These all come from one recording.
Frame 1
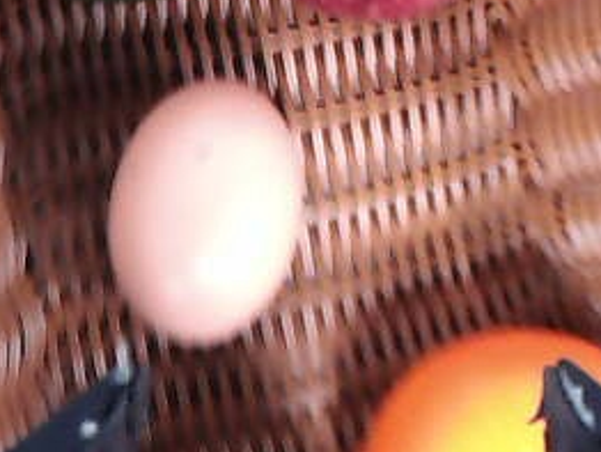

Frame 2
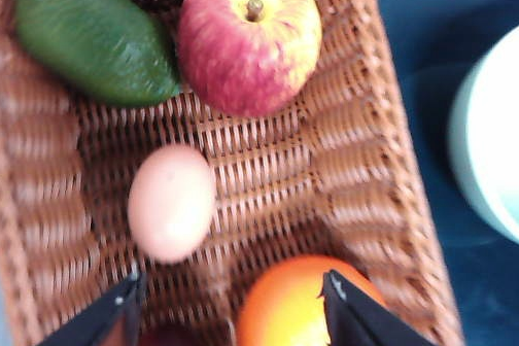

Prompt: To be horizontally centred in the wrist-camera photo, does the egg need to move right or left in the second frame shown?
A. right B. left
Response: A. right

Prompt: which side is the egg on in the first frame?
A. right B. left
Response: B. left

